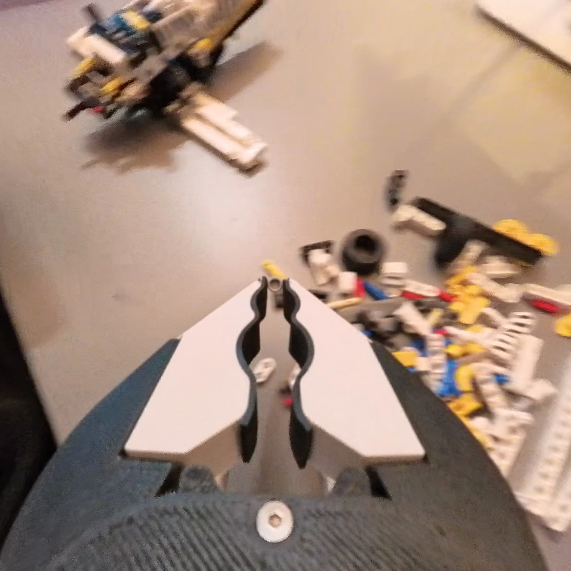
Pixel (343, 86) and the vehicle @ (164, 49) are 16cm apart.
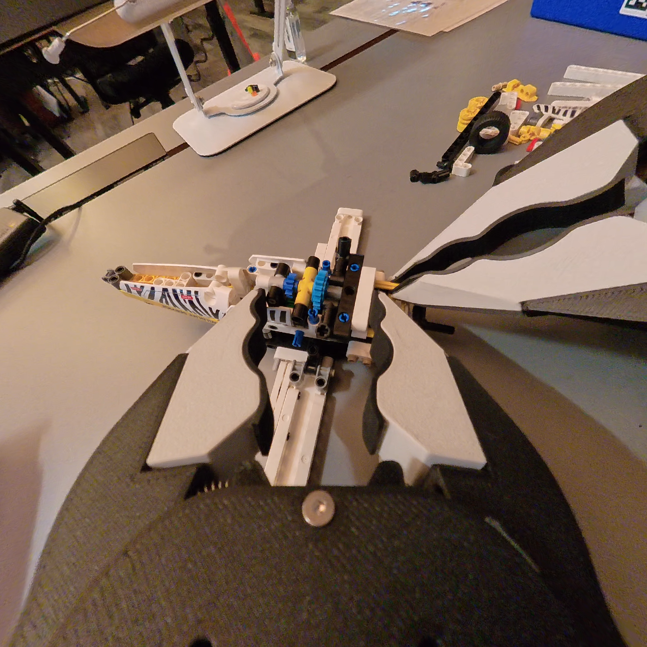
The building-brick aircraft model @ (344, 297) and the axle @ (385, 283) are 3cm apart.
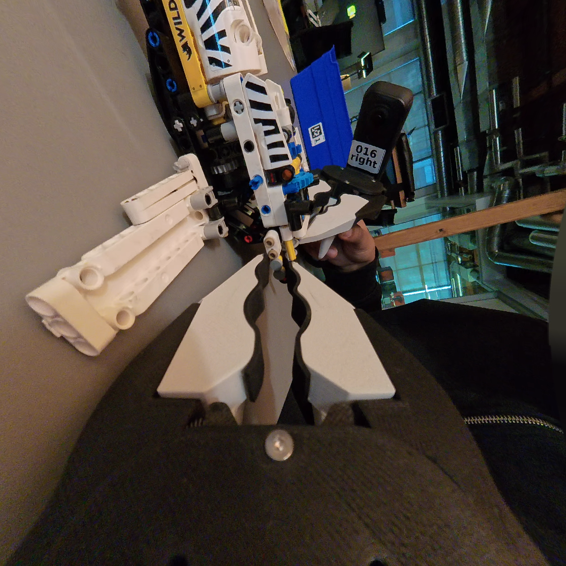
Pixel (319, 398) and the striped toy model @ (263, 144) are 12cm apart.
